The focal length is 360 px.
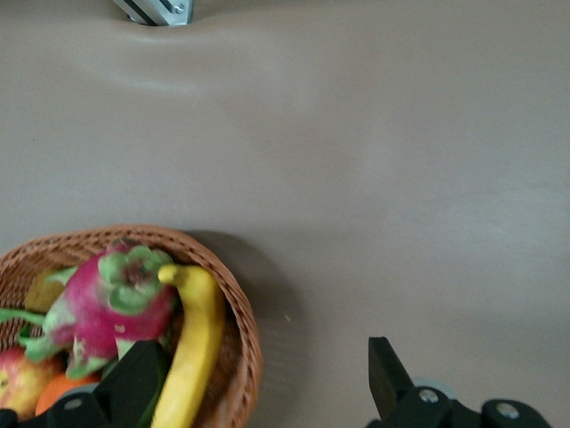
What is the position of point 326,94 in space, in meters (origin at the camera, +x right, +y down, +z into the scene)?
(0.044, -0.127, 0.382)

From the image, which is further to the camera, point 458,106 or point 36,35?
point 36,35

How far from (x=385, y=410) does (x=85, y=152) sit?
45.4 cm

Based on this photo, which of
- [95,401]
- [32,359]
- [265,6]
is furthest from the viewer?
[265,6]

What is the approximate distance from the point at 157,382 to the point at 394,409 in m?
0.098

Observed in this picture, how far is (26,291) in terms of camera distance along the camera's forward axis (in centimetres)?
39.2

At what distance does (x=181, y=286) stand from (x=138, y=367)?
192 mm

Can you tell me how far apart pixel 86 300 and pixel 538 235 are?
41.2 centimetres

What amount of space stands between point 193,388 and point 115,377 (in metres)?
0.239

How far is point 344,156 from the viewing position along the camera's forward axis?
0.375m

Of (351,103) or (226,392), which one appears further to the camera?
(351,103)

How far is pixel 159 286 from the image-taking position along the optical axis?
1.051ft

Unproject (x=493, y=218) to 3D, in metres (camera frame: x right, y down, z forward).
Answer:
(0.200, 0.004, 0.341)

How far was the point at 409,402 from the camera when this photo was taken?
10.3 centimetres

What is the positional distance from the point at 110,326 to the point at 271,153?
0.746 feet

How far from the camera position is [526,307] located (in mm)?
331

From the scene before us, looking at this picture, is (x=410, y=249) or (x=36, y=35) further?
(x=36, y=35)

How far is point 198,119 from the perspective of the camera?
414 mm

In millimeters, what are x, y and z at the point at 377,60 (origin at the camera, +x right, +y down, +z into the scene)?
(97, -160, 372)

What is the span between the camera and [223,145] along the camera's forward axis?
15.96 inches

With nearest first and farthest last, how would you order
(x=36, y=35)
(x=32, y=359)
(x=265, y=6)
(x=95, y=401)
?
(x=95, y=401) → (x=32, y=359) → (x=265, y=6) → (x=36, y=35)

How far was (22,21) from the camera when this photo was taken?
47.7cm

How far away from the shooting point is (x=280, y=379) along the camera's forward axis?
37.9cm
